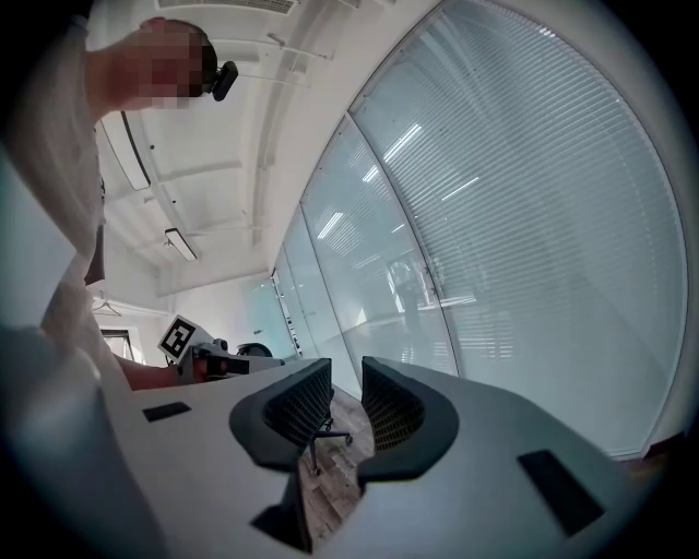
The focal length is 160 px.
(1) Find the distance between the spot at pixel 400,146 and the camera. In cm, please. Use a full sentence.
Solution: The image puts the spot at pixel 400,146 at a depth of 71 cm.
(2) Give the depth of the spot at pixel 446,156 relative to the camera. In cm, please. Use a full sentence.
Solution: Measured from the camera, the spot at pixel 446,156 is 56 cm away.
(3) the depth at the spot at pixel 480,281, in cm? Use a full sentence.
Solution: The spot at pixel 480,281 sits 58 cm from the camera.
(4) Please tell me whether the spot at pixel 343,259 or the spot at pixel 270,147 is farther from the camera. Use a full sentence.
Solution: Checking the spot at pixel 343,259 against the spot at pixel 270,147, the farther from the camera turns out to be the spot at pixel 270,147.
(5) distance the spot at pixel 287,348 and the spot at pixel 343,259
In cm, please. Use a full sentence.
Solution: From the spot at pixel 287,348 to the spot at pixel 343,259 it is 368 cm.
